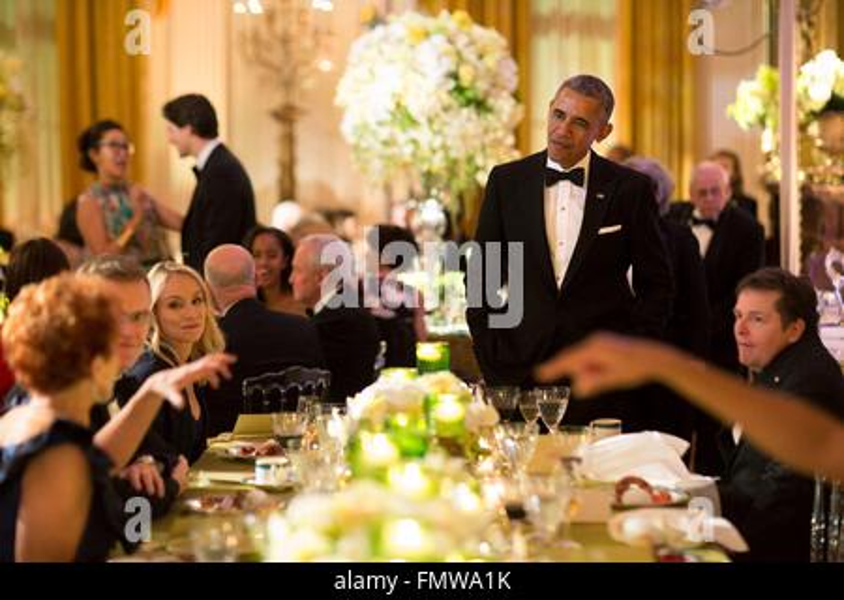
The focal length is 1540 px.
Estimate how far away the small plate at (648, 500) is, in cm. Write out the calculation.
Opposite edges: (611, 501), (688, 498)
True span ≈ 16.9 cm
Apparent span = √((688 - 611)² + (501 - 498)²) = 77 px
Depth = focal length × true span / apparent span = 1540 × 16.9 / 77 = 338.0 cm
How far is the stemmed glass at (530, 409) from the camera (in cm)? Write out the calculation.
Opposite edges: (527, 390), (531, 423)
True span ≈ 8.9 cm
Apparent span = √((531 - 527)² + (423 - 390)²) = 33 px
Depth = focal length × true span / apparent span = 1540 × 8.9 / 33 = 415.3 cm
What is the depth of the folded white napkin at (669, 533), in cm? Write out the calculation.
Opposite edges: (607, 528), (741, 533)
True span ≈ 25.3 cm
Apparent span = √((741 - 607)² + (533 - 528)²) = 134 px
Depth = focal length × true span / apparent span = 1540 × 25.3 / 134 = 290.8 cm
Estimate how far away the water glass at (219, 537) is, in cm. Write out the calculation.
Opposite edges: (190, 540), (240, 540)
True span ≈ 8.4 cm
Apparent span = 240 - 190 = 50 px
Depth = focal length × true span / apparent span = 1540 × 8.4 / 50 = 258.7 cm
